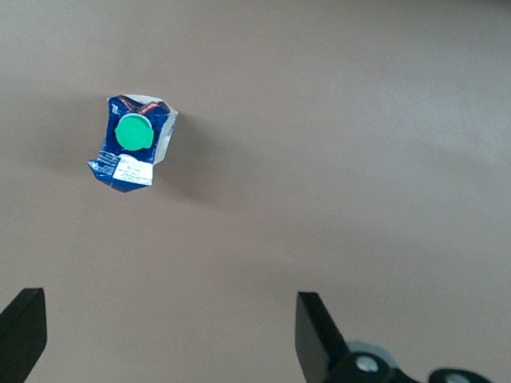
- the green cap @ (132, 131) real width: 3.6 centimetres
